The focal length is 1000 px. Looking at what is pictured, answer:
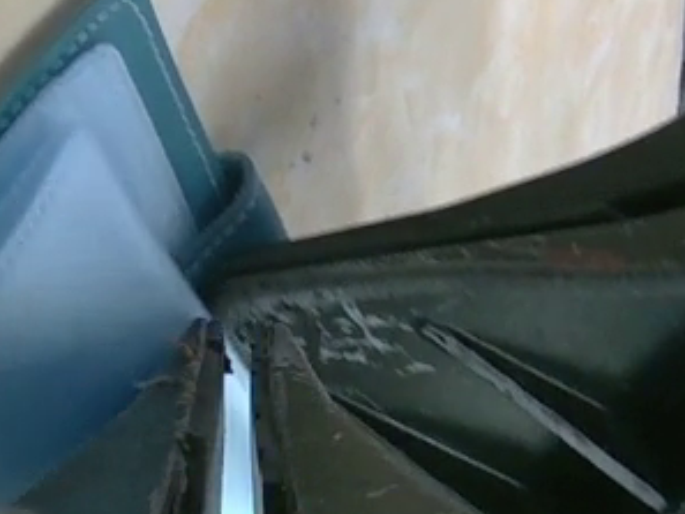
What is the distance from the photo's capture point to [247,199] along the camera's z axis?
0.172 m

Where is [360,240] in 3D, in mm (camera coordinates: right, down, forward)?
(2, -3, 163)

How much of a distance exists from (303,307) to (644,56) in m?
0.344

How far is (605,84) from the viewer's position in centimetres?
40.8

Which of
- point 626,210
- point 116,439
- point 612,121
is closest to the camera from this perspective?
point 116,439

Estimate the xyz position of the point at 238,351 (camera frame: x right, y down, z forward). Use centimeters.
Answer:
(-1.7, 1.5, 16.0)

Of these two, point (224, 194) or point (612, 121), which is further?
point (612, 121)

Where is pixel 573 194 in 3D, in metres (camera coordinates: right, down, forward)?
(0.036, -0.010, 0.165)

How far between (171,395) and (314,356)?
0.051 metres

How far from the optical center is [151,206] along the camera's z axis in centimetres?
15.4

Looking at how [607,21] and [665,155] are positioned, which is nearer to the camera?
[665,155]

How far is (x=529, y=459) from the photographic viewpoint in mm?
173

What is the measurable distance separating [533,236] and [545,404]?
27 millimetres

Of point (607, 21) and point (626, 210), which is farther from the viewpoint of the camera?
point (607, 21)

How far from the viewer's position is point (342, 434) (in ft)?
0.337

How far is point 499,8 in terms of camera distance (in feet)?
0.942

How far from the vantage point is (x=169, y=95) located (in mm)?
155

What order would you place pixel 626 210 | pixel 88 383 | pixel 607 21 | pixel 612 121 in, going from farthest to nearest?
pixel 612 121
pixel 607 21
pixel 626 210
pixel 88 383

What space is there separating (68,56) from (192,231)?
39mm

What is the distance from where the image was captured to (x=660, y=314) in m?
0.160

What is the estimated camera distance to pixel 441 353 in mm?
163

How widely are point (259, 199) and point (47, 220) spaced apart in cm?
5.2
